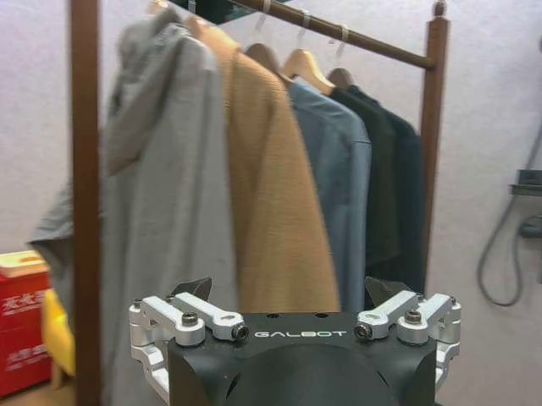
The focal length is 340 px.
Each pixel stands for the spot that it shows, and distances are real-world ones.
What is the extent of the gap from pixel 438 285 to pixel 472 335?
9.83 inches

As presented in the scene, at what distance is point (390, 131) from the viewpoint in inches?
21.53

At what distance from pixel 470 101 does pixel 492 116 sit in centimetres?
11.1

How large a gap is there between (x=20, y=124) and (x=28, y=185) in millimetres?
446

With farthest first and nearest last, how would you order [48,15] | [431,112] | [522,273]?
[48,15] > [522,273] > [431,112]

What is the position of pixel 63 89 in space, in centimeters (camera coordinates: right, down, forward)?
(-109.1, -62.2, 172.0)

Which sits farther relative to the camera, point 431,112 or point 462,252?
point 462,252

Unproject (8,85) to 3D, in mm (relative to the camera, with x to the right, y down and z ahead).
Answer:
(-1281, -599, 1600)

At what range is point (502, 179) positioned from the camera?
4.577ft

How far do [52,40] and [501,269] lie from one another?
2.38 metres

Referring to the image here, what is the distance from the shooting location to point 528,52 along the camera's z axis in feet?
4.36

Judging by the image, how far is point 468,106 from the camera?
145.7cm

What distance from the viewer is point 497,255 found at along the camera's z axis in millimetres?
1415

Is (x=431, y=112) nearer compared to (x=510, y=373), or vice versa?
(x=431, y=112)

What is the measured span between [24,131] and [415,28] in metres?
1.98

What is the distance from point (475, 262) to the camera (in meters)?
1.47

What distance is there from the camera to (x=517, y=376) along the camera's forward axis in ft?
4.58

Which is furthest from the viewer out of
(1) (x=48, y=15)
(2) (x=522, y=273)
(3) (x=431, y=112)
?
(1) (x=48, y=15)

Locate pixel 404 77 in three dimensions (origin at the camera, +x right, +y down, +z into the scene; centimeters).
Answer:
(64.0, -63.8, 161.1)

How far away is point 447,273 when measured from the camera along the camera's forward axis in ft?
5.04

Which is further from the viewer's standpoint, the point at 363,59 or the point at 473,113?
the point at 363,59

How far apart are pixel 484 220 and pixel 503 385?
28.07 inches

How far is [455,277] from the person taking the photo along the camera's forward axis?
1517mm
